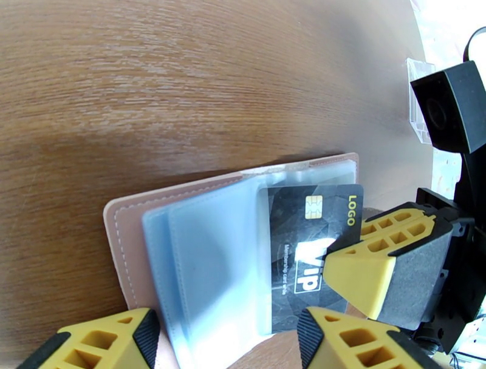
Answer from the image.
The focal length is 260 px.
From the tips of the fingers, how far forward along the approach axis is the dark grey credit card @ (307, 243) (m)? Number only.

0.034

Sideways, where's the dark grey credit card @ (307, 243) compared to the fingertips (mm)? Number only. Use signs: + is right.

34

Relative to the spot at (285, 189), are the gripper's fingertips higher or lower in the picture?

lower

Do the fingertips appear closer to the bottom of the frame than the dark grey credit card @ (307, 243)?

yes

